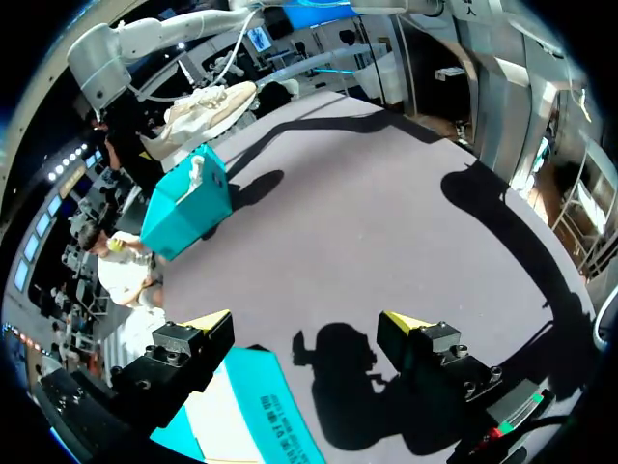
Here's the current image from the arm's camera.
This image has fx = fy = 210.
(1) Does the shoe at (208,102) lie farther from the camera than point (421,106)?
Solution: No.
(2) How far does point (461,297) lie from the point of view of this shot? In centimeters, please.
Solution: Around 25.5 cm.
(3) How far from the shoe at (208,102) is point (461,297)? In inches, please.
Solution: Around 22.9 in.
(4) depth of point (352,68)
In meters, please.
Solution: Around 3.222 m.
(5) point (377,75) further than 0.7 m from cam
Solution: Yes.
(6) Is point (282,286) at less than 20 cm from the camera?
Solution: No.
